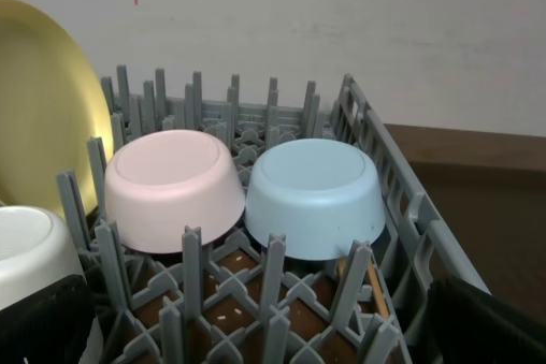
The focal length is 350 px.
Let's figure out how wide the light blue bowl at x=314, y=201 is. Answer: Probably around 4.0 inches.
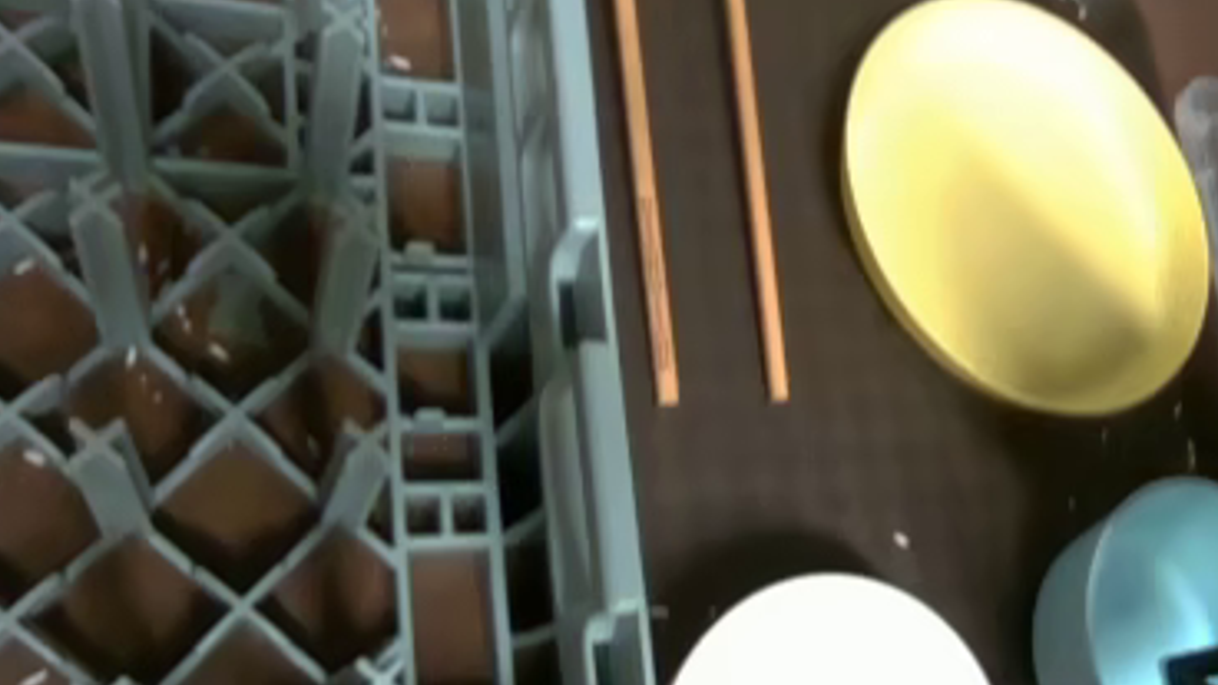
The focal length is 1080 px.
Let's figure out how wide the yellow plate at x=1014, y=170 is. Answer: Probably around 7.3 inches.
